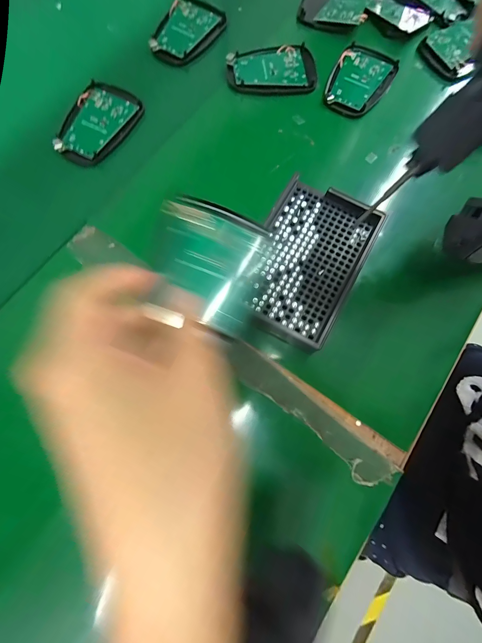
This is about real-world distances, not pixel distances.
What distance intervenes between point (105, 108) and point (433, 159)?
314 mm

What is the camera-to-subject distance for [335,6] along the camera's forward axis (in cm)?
32.1

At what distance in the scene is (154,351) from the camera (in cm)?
10.7

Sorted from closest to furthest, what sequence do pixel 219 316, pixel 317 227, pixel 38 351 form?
pixel 38 351 → pixel 219 316 → pixel 317 227

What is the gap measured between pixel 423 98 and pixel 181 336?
405 mm

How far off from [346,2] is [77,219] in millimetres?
408

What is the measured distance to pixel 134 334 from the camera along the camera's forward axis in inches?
4.21

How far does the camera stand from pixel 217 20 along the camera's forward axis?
1.049 ft

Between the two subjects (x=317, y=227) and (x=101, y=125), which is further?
(x=101, y=125)

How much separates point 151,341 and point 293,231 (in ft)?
0.589

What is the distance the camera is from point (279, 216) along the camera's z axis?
0.247 m

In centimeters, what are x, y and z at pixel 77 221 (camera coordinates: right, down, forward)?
(-17.4, -10.6, 29.2)

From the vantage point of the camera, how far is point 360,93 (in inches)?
11.65

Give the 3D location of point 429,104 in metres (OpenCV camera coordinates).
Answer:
(0.217, -0.250, 0.315)

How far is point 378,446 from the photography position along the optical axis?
0.707 feet

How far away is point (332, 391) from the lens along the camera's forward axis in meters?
0.411

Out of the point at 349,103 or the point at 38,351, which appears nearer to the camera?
the point at 38,351

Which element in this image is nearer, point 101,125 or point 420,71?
point 101,125

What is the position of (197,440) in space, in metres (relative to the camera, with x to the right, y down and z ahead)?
(-0.015, 0.041, 0.094)

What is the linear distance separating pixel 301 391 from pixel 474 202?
0.193 metres

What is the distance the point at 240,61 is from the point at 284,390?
1.163ft

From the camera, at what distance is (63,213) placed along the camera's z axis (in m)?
0.292

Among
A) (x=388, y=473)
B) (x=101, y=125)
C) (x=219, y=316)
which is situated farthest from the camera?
(x=101, y=125)
